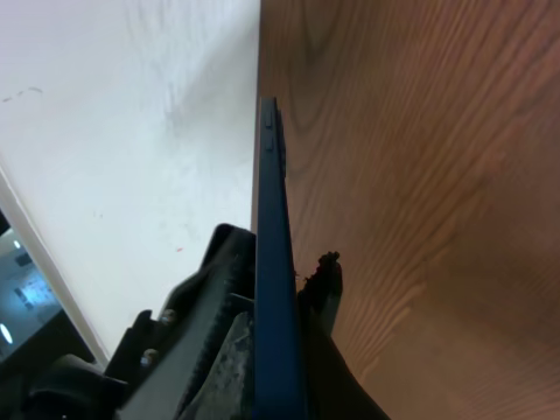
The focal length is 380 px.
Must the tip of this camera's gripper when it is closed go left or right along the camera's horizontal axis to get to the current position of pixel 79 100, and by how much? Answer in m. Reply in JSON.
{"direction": "left", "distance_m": 0.217}

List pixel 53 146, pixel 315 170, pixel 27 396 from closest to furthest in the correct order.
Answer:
pixel 27 396
pixel 53 146
pixel 315 170

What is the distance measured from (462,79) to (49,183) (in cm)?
45.4

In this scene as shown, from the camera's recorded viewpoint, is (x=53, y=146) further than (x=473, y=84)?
Yes

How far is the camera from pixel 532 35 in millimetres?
291

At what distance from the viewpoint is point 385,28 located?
380mm

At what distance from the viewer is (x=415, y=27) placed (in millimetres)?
356

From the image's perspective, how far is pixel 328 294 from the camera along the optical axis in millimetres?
127

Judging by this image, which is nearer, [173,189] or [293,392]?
[293,392]

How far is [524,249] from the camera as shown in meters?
0.37

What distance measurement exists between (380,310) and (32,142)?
0.51 meters

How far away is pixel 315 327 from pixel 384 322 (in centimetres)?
55.0

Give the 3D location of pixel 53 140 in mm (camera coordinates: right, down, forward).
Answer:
(-252, -77, 410)

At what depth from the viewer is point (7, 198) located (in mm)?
413

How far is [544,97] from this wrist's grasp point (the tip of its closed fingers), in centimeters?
32.3

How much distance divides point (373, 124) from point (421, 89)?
0.07 meters

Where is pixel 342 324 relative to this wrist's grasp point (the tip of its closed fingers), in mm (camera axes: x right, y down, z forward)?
(116, 175, 599)

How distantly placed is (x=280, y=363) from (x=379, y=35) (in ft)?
1.29

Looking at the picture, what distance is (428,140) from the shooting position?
39.8 centimetres

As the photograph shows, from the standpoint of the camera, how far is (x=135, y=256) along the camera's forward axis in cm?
61.0

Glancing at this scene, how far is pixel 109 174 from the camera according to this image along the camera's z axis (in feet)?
1.59

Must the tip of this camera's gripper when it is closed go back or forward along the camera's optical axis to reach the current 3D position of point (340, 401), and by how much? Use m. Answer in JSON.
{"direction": "back", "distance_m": 0.036}

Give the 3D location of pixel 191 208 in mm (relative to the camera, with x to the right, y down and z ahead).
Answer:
(-149, -3, 634)

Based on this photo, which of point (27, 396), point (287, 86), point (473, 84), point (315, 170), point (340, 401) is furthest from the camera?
point (315, 170)

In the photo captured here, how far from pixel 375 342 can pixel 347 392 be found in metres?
0.62

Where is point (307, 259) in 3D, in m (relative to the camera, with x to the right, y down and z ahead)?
(0.049, 0.090, 0.689)
